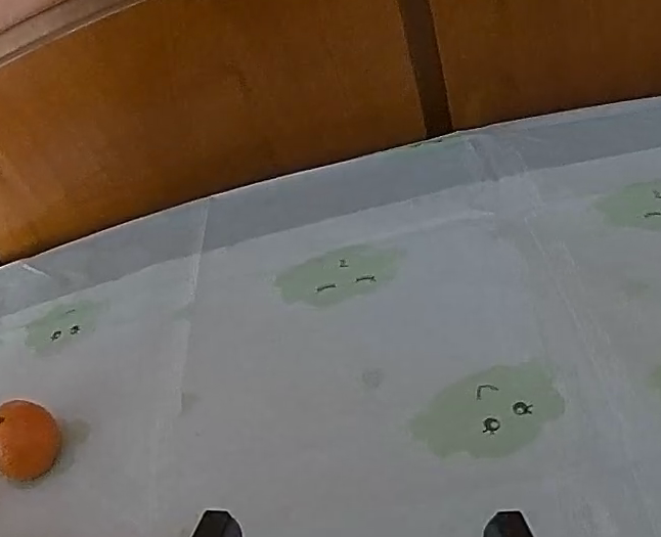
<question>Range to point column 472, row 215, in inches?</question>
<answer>About 13.7 in.</answer>
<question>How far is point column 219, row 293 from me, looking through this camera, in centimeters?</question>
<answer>About 35.5 cm.</answer>
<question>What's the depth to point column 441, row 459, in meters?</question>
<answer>About 0.243 m.</answer>
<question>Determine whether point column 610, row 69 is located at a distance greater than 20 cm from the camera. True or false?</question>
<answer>True.</answer>
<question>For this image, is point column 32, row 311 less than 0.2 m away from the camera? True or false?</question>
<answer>False.</answer>
